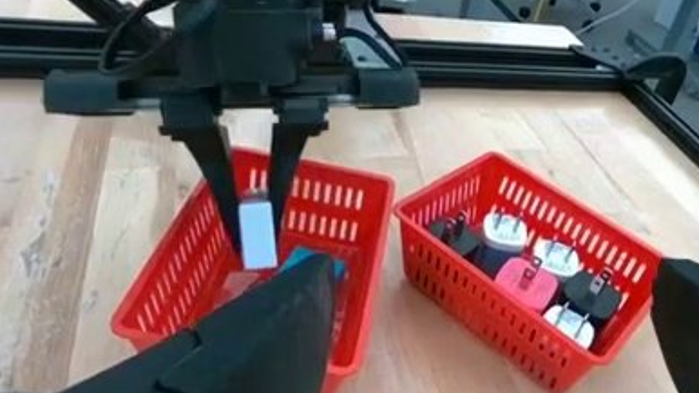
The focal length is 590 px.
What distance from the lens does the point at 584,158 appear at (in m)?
0.535

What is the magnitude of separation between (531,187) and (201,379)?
0.373 metres

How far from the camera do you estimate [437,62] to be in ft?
2.061

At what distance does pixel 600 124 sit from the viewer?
1.933 feet

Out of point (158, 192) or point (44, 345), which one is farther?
point (158, 192)

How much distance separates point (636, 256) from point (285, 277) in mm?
330

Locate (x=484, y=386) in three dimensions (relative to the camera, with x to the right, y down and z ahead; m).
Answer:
(0.078, 0.109, 0.333)

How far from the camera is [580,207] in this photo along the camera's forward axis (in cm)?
38.4

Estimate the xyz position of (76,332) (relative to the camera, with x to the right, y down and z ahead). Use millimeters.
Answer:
(-144, 72, 340)

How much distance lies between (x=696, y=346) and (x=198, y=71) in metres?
0.223

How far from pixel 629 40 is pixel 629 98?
269.3cm

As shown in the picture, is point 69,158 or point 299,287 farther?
point 69,158

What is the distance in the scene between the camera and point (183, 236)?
33.5cm

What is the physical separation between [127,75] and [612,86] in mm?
549

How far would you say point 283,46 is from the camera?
0.834 feet

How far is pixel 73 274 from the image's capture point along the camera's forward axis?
37.0 cm

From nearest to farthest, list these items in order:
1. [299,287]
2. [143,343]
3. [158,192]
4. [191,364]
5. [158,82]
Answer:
[191,364]
[299,287]
[143,343]
[158,82]
[158,192]

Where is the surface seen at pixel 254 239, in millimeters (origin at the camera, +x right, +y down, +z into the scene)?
(-48, 22, 316)

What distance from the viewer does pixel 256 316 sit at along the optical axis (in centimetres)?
8.1

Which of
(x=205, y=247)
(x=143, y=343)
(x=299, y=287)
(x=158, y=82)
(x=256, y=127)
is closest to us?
(x=299, y=287)

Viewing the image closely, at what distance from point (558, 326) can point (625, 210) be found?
201 mm

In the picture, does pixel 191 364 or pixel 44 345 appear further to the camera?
pixel 44 345

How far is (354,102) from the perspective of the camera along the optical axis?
1.031ft
